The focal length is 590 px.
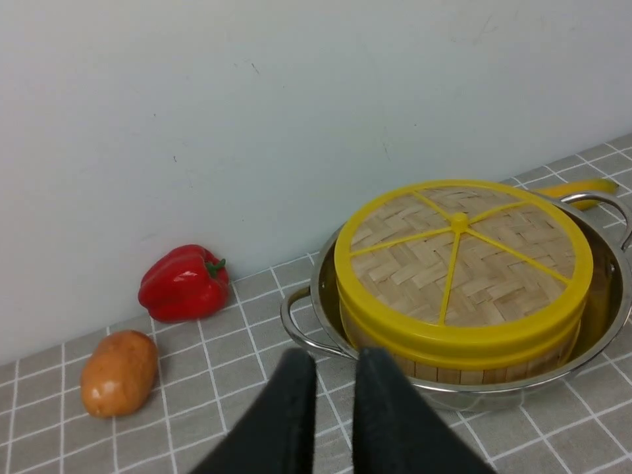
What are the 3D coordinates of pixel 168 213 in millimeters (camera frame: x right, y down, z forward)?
(-153, -24, 618)

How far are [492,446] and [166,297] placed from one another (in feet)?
1.127

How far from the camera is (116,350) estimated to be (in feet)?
1.790

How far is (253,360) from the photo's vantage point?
582 mm

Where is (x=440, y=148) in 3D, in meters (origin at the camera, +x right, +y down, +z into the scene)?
(0.147, -0.105, 0.703)

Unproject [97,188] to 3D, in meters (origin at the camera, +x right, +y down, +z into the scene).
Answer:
(-0.210, -0.047, 0.576)

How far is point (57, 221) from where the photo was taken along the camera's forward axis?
580 mm

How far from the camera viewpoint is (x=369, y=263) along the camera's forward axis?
51.1 cm

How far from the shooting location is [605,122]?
780 millimetres

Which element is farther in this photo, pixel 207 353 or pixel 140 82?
pixel 207 353

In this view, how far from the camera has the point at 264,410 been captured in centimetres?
8.9

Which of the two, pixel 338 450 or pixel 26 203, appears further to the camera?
pixel 26 203

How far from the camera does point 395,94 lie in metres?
0.641

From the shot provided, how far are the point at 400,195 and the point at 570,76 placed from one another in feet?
1.002

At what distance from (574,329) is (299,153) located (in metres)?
0.322

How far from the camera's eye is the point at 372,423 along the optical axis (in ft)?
0.297

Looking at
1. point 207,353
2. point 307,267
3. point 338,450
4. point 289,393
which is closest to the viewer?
point 289,393

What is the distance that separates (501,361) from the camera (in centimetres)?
44.9

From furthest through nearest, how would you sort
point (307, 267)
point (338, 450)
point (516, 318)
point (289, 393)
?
point (307, 267) > point (338, 450) > point (516, 318) > point (289, 393)

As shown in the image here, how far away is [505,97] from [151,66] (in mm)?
404

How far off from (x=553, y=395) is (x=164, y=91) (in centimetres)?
43.3

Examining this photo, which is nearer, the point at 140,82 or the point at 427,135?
the point at 140,82

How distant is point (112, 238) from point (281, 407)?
0.560 meters
